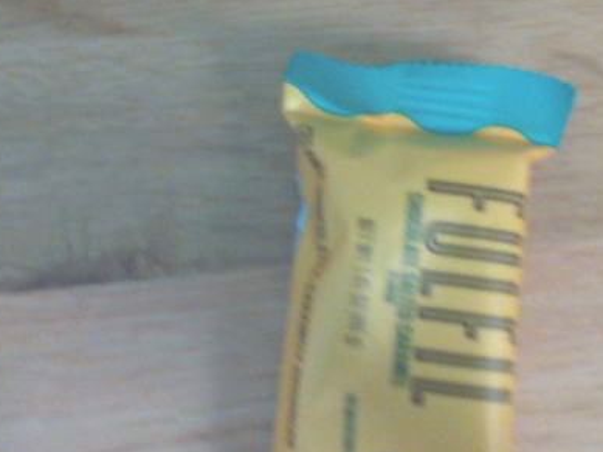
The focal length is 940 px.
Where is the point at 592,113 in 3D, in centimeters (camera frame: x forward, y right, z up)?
(22.8, 6.9, 2.7)

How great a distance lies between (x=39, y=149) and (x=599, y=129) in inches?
5.26

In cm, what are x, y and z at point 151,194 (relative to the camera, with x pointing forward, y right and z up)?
(22.4, -3.6, 0.8)

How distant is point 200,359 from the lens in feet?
0.698

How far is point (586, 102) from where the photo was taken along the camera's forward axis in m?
0.228

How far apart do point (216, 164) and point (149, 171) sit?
0.016 metres

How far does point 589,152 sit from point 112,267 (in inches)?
4.59

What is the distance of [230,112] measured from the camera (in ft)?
0.741

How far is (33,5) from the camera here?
22.5 centimetres

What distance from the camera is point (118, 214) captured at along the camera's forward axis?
224 mm

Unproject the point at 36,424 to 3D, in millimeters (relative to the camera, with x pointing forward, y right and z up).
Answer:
(209, -59, -44)

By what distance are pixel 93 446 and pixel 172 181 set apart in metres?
0.064

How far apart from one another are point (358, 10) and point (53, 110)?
0.078 m

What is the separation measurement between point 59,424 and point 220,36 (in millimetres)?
98

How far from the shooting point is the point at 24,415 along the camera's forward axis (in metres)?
0.208

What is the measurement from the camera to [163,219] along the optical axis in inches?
8.85

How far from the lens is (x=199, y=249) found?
0.734 feet

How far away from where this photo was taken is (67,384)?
210 mm
